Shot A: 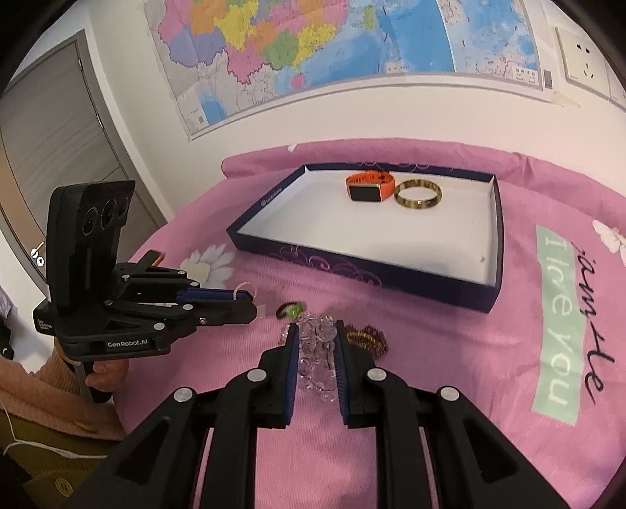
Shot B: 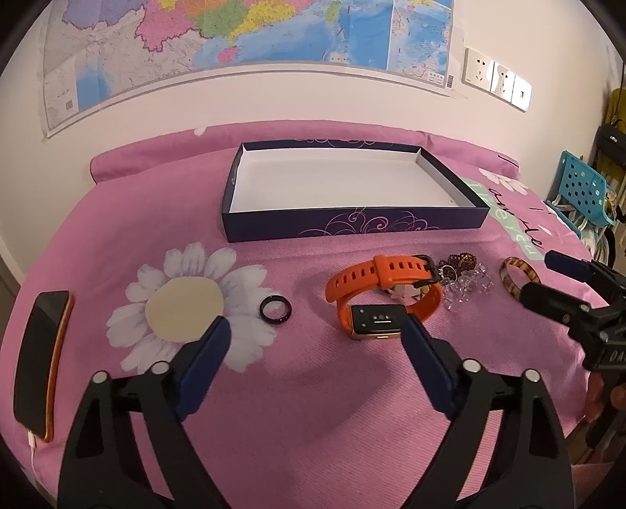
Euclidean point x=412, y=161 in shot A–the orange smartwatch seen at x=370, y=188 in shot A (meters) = 0.123
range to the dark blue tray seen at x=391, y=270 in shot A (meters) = 0.174
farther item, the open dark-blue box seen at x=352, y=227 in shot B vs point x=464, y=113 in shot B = point x=464, y=113 in shot B
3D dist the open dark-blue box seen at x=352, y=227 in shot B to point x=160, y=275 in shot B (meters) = 0.177
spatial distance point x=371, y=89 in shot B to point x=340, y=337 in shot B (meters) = 0.415
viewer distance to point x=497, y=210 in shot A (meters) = 0.187
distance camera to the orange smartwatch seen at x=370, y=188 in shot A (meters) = 0.274
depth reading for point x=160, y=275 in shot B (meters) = 0.173
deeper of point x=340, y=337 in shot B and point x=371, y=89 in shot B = point x=371, y=89 in shot B
